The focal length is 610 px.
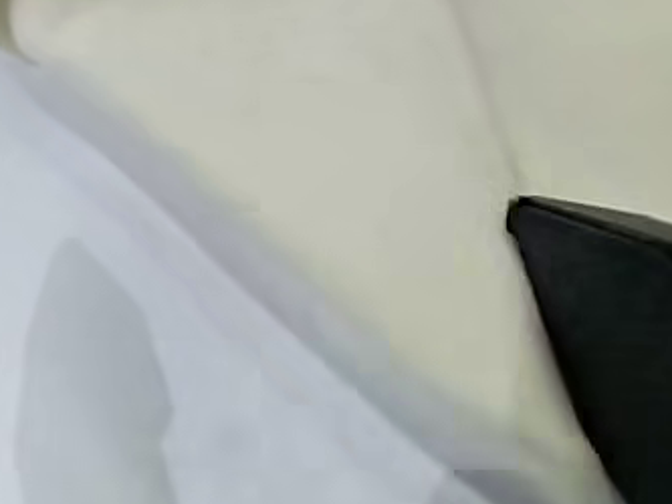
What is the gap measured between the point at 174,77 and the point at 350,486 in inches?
3.31

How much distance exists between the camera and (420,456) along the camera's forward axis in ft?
0.318

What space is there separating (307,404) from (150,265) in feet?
0.125

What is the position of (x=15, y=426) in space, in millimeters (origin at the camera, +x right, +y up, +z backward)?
(-63, -35, -117)

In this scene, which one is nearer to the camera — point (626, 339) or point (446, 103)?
point (626, 339)

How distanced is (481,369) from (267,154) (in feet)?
0.167

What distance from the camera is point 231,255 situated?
10.7 cm

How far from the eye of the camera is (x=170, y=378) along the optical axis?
12.2cm

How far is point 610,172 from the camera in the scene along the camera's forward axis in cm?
10.7

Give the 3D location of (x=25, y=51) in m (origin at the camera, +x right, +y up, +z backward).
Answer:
(-0.068, 0.044, -0.124)

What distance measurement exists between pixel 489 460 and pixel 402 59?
0.069m

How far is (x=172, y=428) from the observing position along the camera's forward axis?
11.7 centimetres

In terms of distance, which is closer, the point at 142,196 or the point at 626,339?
the point at 626,339

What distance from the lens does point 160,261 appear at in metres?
0.111

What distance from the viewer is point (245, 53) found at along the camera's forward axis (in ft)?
0.388

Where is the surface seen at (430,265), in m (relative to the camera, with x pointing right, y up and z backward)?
(0.015, -0.002, -0.099)

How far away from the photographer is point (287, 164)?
0.355 feet

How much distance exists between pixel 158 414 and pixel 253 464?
21mm

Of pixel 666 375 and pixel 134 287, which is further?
pixel 134 287

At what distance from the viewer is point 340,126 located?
4.33 inches

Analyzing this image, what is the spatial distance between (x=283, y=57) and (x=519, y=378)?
0.071m
